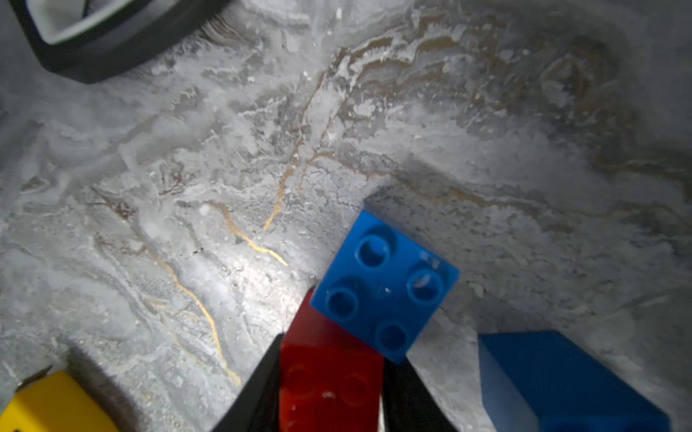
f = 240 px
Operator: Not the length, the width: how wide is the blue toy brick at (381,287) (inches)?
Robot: 1.2 in
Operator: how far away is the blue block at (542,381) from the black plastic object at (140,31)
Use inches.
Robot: 7.3 in
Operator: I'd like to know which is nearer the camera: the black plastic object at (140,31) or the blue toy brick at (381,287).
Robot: the blue toy brick
